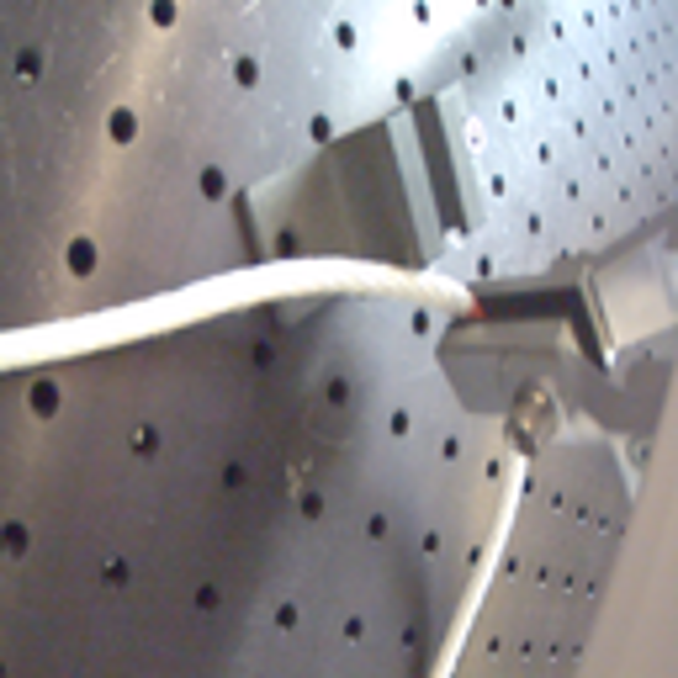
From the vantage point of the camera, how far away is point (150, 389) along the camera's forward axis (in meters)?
0.120

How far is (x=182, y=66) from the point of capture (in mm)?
122

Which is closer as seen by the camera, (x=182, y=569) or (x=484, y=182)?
(x=182, y=569)

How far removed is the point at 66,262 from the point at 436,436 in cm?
11.6

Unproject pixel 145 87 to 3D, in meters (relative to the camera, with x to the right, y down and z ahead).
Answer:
(-0.045, -0.044, 0.117)

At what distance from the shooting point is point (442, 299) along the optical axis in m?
0.135

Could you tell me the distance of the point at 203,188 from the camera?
0.485ft

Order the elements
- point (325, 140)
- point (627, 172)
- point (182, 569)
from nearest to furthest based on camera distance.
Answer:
point (182, 569)
point (325, 140)
point (627, 172)

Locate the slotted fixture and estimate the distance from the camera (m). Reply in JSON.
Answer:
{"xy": [378, 198], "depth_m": 0.137}

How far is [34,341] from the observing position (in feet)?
0.330

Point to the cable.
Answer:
[241, 304]

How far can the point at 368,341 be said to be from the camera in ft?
0.515

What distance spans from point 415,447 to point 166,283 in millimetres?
85

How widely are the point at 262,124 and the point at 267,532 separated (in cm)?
7.8

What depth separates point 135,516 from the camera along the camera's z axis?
11.8 cm

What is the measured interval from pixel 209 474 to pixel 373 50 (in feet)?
0.331

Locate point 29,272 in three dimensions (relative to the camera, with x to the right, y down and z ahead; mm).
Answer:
(-65, -11, 103)

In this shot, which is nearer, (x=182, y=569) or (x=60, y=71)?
(x=60, y=71)

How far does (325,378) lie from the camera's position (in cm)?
14.8
